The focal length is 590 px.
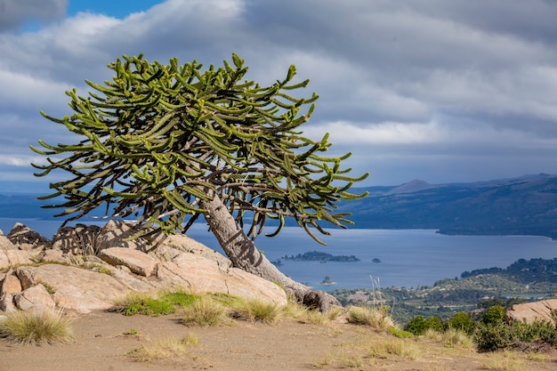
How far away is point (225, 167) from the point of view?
2048 centimetres

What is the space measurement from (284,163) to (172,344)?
30.3 feet

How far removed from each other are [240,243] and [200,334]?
7.44m

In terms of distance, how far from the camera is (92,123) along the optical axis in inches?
669

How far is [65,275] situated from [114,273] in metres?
1.31

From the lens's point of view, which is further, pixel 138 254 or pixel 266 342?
pixel 138 254

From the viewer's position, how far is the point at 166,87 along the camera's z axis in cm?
1811

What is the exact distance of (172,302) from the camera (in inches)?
574

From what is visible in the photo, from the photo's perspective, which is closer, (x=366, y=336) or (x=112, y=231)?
(x=366, y=336)

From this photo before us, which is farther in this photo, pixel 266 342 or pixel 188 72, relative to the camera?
pixel 188 72

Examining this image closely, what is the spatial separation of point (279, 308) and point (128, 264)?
438 cm

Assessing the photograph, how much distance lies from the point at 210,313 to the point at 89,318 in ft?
9.01

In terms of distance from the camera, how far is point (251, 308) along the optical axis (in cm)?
1421

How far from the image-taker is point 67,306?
13.8 meters

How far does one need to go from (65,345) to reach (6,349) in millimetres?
1022

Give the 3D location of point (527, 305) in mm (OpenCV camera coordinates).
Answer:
(9859, 4762, 23516)

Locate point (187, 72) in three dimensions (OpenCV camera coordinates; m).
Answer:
(-2.95, -3.66, 19.19)

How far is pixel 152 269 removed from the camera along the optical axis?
1631 cm

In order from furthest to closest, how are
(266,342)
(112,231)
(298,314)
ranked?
(112,231) > (298,314) > (266,342)

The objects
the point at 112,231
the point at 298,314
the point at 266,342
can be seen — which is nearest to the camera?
the point at 266,342

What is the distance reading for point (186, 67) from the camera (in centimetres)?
1755

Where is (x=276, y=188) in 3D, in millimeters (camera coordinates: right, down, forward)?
(-73, 88, 19453)

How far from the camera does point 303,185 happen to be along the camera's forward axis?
18.6m
